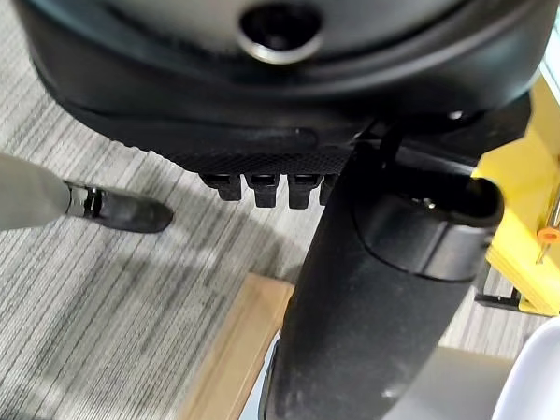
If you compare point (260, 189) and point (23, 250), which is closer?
point (260, 189)

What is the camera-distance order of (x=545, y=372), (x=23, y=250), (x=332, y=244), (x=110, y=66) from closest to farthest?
(x=110, y=66)
(x=332, y=244)
(x=545, y=372)
(x=23, y=250)

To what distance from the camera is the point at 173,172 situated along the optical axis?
54.4 cm

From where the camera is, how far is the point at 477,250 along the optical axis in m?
0.060

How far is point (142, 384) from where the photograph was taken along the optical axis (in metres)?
0.505

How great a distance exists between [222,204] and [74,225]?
0.820 ft

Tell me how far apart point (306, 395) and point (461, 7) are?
0.092m

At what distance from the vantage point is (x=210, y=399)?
464mm

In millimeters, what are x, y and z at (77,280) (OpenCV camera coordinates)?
(-348, 121, 493)

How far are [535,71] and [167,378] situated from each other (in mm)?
628

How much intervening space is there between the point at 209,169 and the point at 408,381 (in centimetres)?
9.1

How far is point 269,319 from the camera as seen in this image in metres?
0.443

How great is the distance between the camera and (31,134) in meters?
0.487

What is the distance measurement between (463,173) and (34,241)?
2.016 feet

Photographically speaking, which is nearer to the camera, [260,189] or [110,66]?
[110,66]

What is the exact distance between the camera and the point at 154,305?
1.705 ft

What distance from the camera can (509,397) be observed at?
0.131 meters

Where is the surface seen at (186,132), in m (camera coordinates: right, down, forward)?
(-0.019, -0.016, 0.060)

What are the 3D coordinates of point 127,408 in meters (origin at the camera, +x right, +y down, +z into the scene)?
(-0.271, 0.353, 0.496)

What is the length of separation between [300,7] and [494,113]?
42 millimetres

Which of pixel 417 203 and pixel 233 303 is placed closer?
pixel 417 203

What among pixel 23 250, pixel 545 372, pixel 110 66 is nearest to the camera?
pixel 110 66

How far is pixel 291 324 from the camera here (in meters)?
0.081
